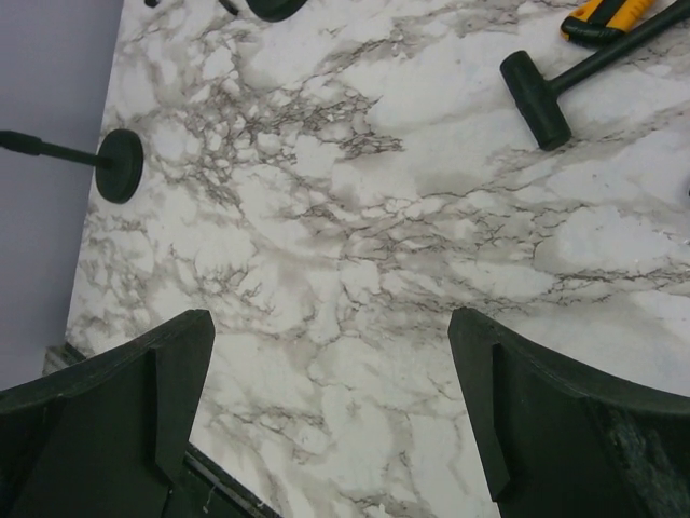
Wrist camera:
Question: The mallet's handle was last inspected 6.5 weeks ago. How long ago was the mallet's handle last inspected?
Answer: 6.5 weeks ago

Question: Report the depth value at the black mallet located at (537, 99). In meters, please. Digits only.
Answer: 0.288

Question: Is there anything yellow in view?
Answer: Yes, part of a yellow and black object is visible.

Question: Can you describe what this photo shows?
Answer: A gripper's two dark fingers are open above a white and grey marble-patterned surface. A black mallet lies near the top right beside part of a yellow and black object. On the left, a dark rod with a round base stands near the edge, with a plain grey area beyond it.

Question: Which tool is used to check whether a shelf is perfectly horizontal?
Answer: A spirit level

Question: Quick sanity check: the point at (104, 376) more than 0.2 metres out from the camera?
Answer: no

Question: Distance of the marble table located at (357, 247) from the lens? In meters, please. Digits only.
Answer: 0.388

Question: How much more distant than the point at (519, 233) is the point at (111, 122)? In meters, please. Digits only.
Answer: 0.339

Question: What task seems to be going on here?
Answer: Probably reaching for a tool on the table

